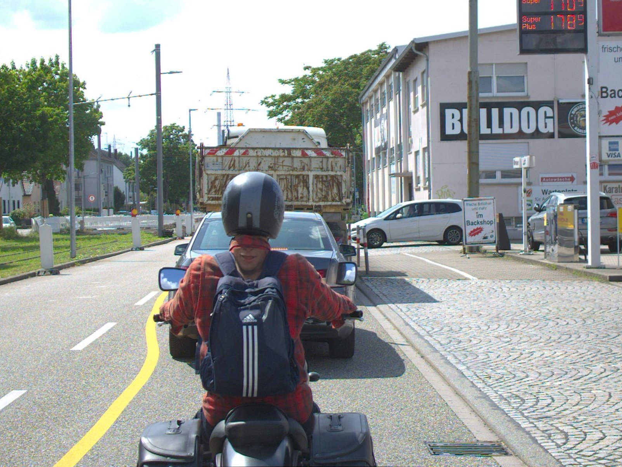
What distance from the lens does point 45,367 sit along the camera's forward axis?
12.7 metres

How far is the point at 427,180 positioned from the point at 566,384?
45.1 m

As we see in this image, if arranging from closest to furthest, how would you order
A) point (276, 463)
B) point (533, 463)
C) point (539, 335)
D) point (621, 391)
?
point (276, 463)
point (533, 463)
point (621, 391)
point (539, 335)

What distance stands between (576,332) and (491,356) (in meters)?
2.05

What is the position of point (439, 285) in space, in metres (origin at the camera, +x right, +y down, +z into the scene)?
(2.33, 0.93, 24.20)

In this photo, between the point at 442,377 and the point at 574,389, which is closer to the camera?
the point at 574,389

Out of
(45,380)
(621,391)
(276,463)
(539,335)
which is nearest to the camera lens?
(276,463)

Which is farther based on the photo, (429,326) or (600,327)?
(429,326)

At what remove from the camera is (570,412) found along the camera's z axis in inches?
378

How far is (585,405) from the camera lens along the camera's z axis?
9.97 metres

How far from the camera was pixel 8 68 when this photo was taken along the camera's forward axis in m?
59.4

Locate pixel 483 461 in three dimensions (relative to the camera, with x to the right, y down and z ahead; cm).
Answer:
(106, 139, 819)

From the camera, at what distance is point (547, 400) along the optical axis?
33.3 feet

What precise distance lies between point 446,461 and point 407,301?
12.5 meters

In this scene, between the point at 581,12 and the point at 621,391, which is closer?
the point at 621,391

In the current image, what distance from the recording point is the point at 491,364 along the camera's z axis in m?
12.6

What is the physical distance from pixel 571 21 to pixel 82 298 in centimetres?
1072

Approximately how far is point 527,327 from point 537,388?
515cm

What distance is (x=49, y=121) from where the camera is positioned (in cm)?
7376

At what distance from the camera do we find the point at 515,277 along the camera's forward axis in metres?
25.2

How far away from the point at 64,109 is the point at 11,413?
225 ft

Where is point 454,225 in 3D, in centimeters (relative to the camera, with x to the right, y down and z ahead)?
(501, -29, 4646)

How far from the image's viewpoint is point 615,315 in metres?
17.0
